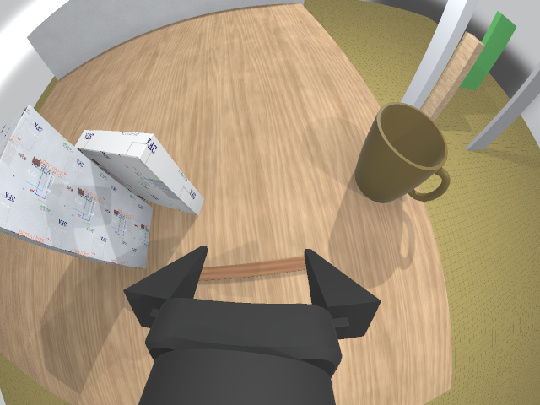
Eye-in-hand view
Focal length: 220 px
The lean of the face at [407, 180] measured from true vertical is 1 degree.
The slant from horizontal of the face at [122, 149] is 1 degree.
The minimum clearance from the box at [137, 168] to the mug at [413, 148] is 0.187 m.
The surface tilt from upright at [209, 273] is 90 degrees.
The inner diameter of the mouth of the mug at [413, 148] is 0.078 m.
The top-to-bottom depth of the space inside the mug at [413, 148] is 0.097 m.
